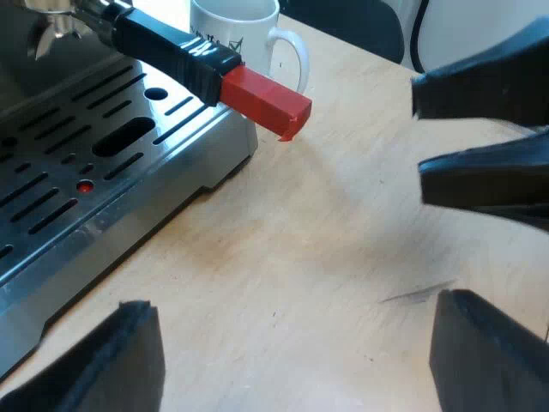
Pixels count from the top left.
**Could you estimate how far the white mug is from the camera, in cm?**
45.4

